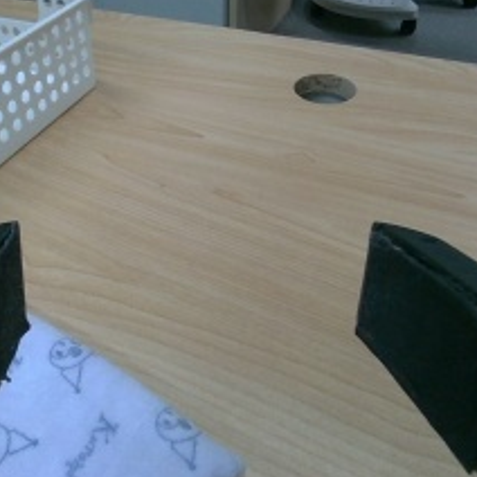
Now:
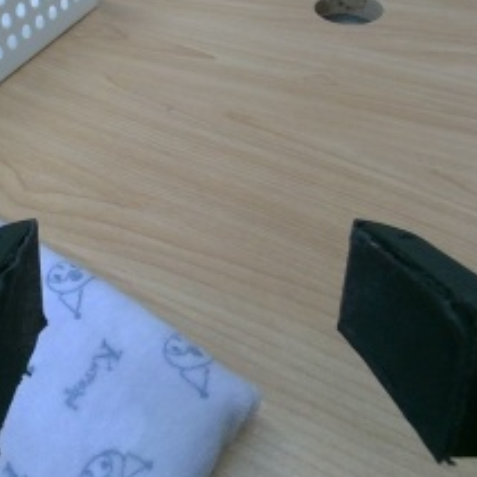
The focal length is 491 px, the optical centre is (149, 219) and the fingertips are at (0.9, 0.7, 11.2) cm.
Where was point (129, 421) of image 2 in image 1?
out of view
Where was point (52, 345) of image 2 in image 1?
[55, 420]
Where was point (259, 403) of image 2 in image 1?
[244, 472]
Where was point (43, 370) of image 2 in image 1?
[46, 443]
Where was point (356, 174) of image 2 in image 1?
[334, 248]
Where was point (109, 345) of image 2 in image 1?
[106, 418]
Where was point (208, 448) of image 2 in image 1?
out of view
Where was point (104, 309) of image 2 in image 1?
[102, 383]
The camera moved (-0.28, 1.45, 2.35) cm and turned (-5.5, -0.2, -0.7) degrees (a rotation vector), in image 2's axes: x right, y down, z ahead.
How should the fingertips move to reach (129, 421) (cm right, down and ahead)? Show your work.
Match in image 1: out of view, so can't triangulate
Depth by eye ≈ 15.8 cm
Right of the camera = (x − centre x) × depth / focal length = (129 − 149) × 15.8 / 491 = -0.6 cm
Down from the camera = (y − centre y) × depth / focal length = (421 − 219) × 15.8 / 491 = 6.5 cm
Offset = (right, down, depth) − fingertips = (-0.6, 6.5, 15.8) − (0.9, 0.7, 11.2) = (-1.5, 5.8, 4.6) cm
Between the fingers? no
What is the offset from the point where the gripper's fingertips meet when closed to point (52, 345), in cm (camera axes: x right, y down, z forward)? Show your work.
Match in image 1: (55, 420)
Lens distortion: small
Corrected for the turn = (55, 420) rotated by (5.5, 0.2, 0.7) degrees = (58, 366)
Parallax in y = 366 − 345 = 21 px
Pixels from centre = 366 − 219 = 147 px
Depth = (focal length × move down − pixels from centre × move ahead) / parallax = (491 × 1.45 − 147 × 2.35) / 21 = (711.95 − 345.45) / 21 = 366.5 / 21 = 17.5 cm
Right of the camera = (x − centre x) × depth / focal length = (52 − 149) × 17.5 / 491 = -3.5 cm
Down from the camera = (y − centre y) × depth / focal length = (345 − 219) × 17.5 / 491 = 4.5 cm
Offset = (right, down, depth) − fingertips = (-3.5, 4.5, 17.5) − (0.9, 0.7, 11.2) = (-4.4, 3.8, 6.3) cm
Between the fingers? no
